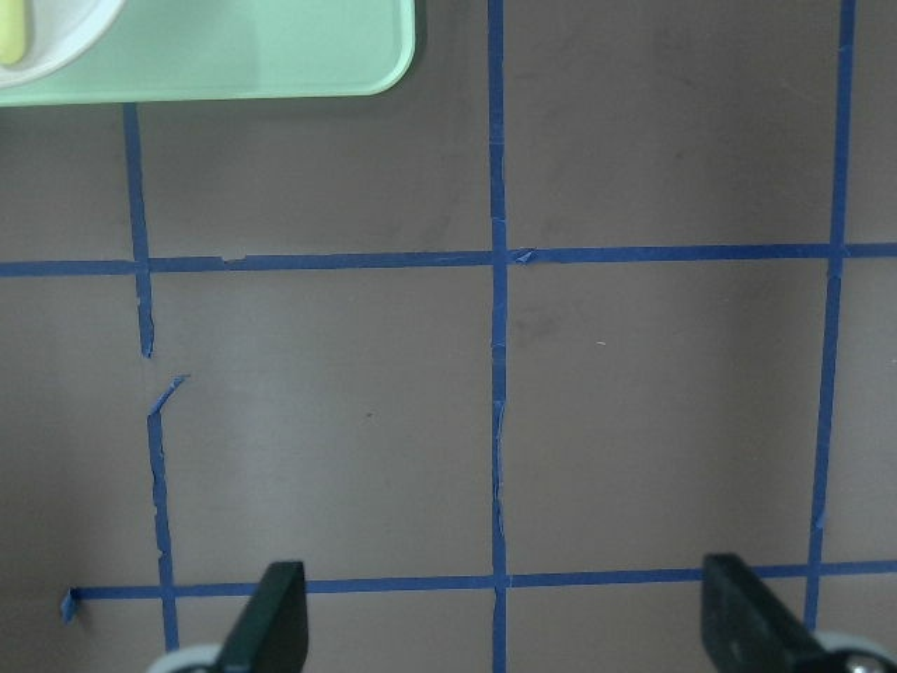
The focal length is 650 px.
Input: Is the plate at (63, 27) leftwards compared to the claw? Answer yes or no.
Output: Yes
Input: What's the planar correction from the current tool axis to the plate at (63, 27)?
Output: 10.4in to the left; 9.1in up
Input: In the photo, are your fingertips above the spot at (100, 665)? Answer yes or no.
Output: Yes
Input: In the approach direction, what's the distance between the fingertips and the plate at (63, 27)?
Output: Around 10.9in
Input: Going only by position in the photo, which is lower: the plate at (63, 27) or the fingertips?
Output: The fingertips
